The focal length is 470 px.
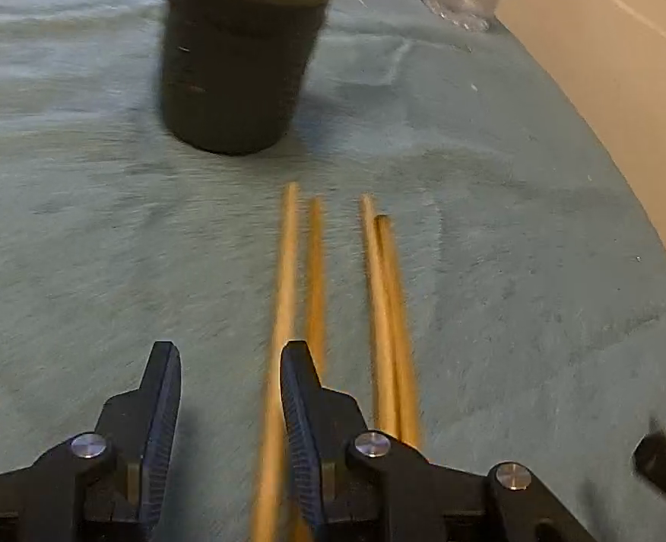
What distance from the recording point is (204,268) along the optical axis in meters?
0.182

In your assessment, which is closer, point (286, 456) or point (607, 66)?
point (286, 456)

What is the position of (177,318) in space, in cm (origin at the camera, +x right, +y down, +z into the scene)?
(-5.7, 1.8, 16.7)

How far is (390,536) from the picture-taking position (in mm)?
56

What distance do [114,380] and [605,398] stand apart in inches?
9.40

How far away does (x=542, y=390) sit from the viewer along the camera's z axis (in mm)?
207

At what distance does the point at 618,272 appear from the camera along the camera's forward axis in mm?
279

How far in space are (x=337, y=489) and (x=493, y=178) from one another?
0.254 metres

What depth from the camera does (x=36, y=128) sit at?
0.622 ft

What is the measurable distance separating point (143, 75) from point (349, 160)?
12.6 cm

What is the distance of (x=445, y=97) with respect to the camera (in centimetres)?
31.6

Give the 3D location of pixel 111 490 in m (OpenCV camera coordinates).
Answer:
(-0.033, 0.036, 0.063)

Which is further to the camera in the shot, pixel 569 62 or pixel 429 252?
pixel 569 62

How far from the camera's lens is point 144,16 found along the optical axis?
267 millimetres

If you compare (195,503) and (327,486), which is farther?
(195,503)

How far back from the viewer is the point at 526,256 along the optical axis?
0.252m

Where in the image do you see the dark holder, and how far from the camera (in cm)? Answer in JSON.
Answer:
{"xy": [246, 48], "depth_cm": 17.2}

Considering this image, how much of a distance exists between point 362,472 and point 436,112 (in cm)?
27.6
